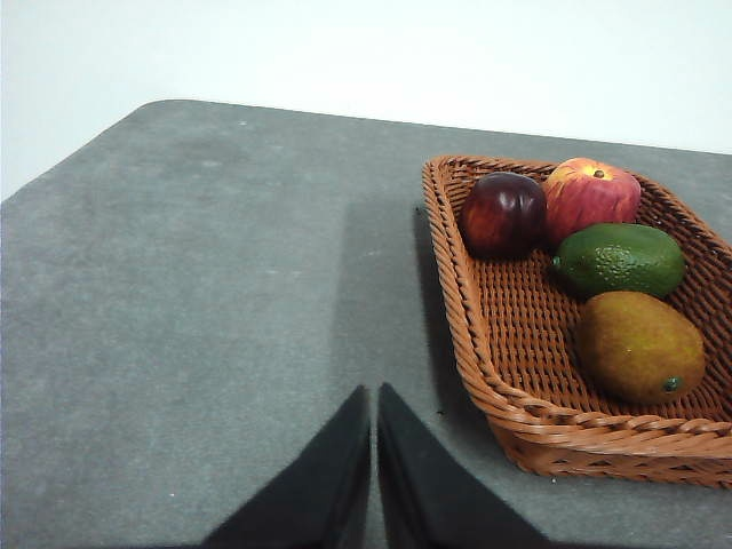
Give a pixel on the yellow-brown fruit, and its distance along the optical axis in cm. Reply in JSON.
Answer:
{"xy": [639, 347], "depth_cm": 25.5}

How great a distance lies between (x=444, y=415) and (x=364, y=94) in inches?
20.44

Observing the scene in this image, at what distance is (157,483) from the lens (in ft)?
0.736

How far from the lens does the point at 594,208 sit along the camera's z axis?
1.197 ft

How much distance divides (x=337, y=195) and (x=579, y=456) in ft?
1.077

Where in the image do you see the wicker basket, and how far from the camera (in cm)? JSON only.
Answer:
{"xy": [503, 344], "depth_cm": 31.1}

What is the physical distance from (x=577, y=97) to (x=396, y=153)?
0.901 ft

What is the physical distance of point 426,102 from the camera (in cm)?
69.1

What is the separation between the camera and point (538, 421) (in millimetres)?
198

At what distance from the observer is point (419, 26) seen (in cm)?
63.9

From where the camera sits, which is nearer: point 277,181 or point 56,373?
point 56,373

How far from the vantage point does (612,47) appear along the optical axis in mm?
655

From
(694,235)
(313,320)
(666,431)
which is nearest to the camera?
(666,431)

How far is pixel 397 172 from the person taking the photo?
0.554m

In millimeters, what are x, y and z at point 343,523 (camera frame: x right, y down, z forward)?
(-5, 40, 83)

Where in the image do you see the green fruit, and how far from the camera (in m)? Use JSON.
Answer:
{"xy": [618, 259], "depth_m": 0.327}

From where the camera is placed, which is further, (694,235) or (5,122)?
(5,122)

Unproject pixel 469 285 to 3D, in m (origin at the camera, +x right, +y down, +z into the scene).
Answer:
(0.050, 0.006, 0.276)

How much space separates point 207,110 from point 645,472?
0.625m

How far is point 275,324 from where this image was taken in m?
0.320
